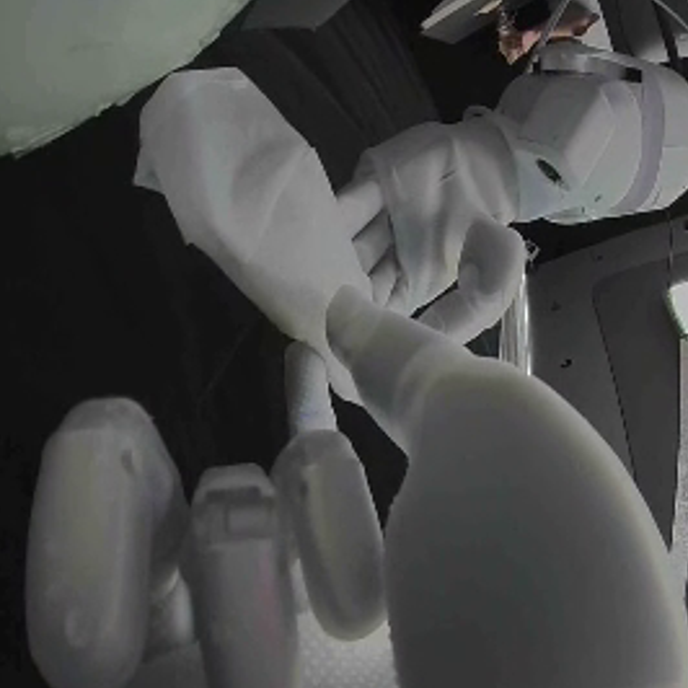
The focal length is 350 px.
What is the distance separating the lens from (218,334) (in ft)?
2.172

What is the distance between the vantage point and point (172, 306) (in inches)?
23.38

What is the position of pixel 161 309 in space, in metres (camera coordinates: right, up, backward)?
(-0.319, 0.059, -0.577)

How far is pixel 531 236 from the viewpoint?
9.164 feet

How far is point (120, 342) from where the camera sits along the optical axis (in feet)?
1.659

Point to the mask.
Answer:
[247,200]

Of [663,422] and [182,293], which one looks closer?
[182,293]

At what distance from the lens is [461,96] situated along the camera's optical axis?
8.166 ft

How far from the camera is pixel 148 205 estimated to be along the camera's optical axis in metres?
0.587

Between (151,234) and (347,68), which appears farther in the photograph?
(347,68)

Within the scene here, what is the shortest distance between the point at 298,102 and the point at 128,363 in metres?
0.886

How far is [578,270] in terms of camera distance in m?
2.462

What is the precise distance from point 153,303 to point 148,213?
138mm

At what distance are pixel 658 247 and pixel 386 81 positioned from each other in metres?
2.182

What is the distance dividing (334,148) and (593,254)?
2444mm

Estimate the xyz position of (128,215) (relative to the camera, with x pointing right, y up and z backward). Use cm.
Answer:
(-37.6, 19.1, -54.9)

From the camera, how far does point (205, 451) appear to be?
0.586 metres
